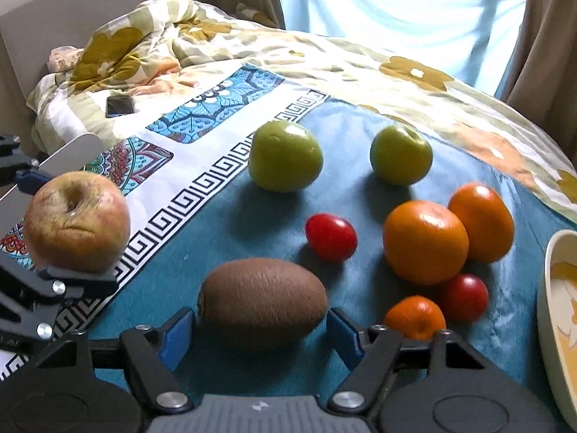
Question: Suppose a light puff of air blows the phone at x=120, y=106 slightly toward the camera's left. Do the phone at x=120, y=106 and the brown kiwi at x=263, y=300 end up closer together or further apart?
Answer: further apart

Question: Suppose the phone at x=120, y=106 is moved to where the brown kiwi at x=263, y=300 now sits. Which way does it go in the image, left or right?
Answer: right

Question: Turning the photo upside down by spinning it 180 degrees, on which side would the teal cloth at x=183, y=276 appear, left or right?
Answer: right

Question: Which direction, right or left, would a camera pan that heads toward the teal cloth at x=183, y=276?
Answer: left

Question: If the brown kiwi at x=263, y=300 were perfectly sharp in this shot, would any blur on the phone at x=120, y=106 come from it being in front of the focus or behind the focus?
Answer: behind the focus

